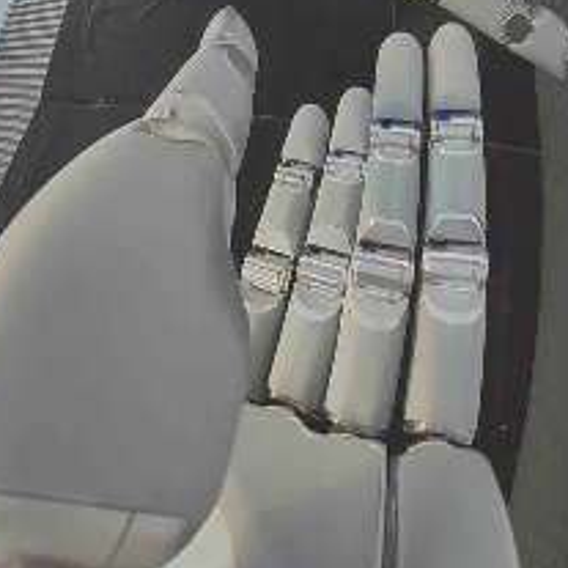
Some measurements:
How far away from the viewer does the spot at (489,72) sit? Tell me briefly.
Answer: The spot at (489,72) lies at roughly 68 cm from the camera.
Would you say the spot at (514,97) sits under 30 cm away from the camera? (Y/N)
Answer: N.
What depth would a depth sensor at the camera report for the spot at (506,185)? Tell me briefly.
Answer: The estimated depth of the spot at (506,185) from the camera is 68 cm.
